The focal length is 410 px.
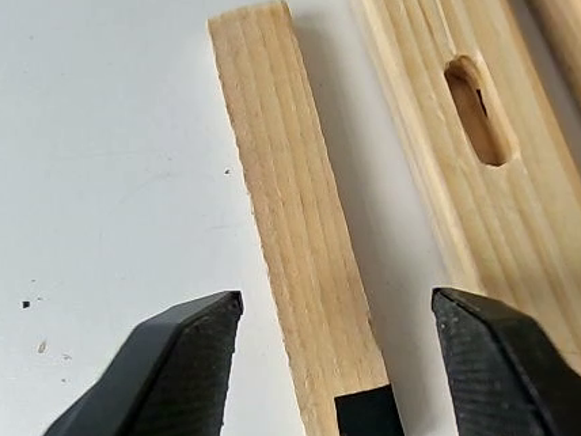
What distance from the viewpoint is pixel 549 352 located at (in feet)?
0.20

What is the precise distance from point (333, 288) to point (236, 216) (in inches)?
1.54

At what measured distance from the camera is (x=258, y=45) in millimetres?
144

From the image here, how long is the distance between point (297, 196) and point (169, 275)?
0.05m

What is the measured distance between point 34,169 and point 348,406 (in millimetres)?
124

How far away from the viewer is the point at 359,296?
11.9cm

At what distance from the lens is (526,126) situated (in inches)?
4.55

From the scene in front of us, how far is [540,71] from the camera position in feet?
0.45

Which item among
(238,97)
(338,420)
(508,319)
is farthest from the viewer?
(238,97)

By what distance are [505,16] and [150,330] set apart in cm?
12.9

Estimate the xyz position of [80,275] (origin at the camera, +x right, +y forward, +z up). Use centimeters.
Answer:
(-6.5, 13.3, -1.8)

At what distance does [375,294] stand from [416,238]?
2.2 cm

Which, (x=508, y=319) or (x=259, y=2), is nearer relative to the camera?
(x=508, y=319)

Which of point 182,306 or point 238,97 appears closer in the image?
point 182,306

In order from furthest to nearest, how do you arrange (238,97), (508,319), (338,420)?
(238,97)
(338,420)
(508,319)

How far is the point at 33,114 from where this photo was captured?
0.15 metres

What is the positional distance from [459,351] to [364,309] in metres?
0.04

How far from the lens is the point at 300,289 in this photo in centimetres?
12.1

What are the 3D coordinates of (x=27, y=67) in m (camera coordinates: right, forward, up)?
(-0.087, 0.154, 0.049)

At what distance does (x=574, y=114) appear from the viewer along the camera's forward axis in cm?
13.3

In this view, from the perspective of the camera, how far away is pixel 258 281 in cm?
12.8

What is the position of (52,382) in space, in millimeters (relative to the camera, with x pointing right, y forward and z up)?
(-71, 124, -49)
